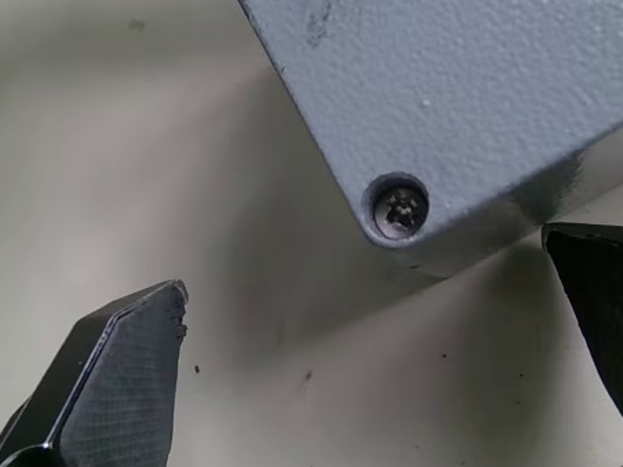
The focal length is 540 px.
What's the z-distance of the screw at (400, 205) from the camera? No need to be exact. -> 3 in
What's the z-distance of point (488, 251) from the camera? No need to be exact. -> 4 in
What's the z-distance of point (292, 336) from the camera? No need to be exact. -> 5 in
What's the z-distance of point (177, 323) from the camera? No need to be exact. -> 4 in
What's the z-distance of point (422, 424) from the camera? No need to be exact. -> 4 in
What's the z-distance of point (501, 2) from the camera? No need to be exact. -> 3 in
